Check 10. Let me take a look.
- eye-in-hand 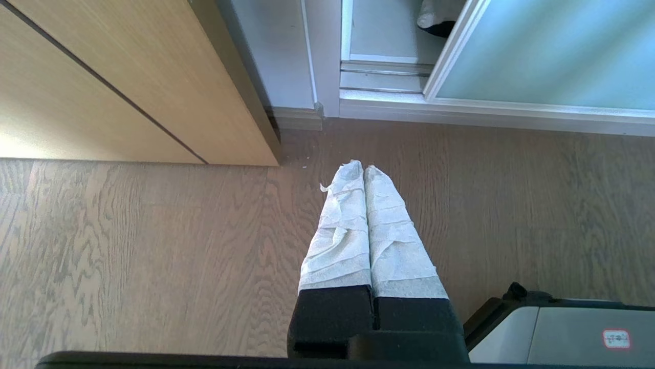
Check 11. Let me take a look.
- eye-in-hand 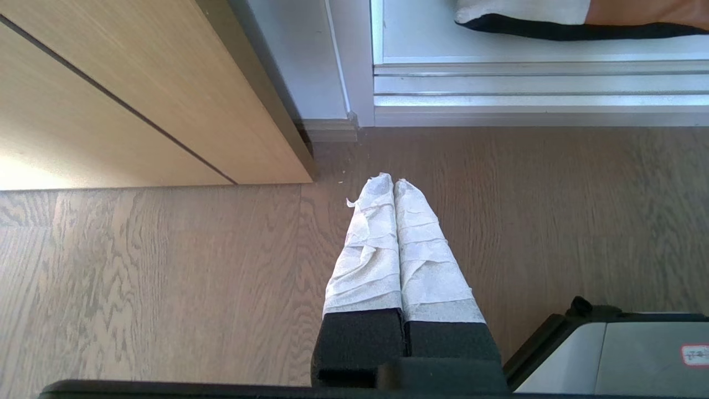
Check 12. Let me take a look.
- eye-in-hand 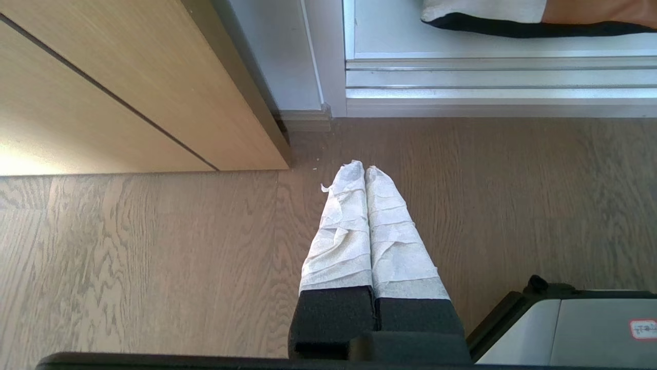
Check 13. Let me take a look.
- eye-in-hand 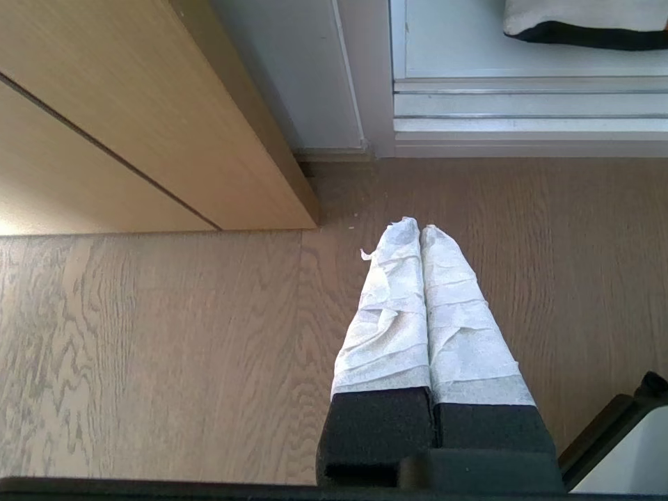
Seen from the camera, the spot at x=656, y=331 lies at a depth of six hundred forty-six millimetres.
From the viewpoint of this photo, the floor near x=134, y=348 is seven hundred forty-six millimetres away.
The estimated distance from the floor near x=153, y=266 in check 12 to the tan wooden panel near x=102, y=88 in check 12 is four hundred fifty millimetres.
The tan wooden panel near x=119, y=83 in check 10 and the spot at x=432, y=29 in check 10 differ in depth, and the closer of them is the tan wooden panel near x=119, y=83 in check 10.
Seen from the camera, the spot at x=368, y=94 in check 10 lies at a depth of seven hundred twelve millimetres.
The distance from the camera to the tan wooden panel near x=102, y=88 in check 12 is three hundred eighty-five millimetres.
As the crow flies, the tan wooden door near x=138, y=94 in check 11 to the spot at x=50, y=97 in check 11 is one hundred two millimetres.
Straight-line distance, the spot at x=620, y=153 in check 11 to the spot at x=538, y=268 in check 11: two hundred ninety-six millimetres.
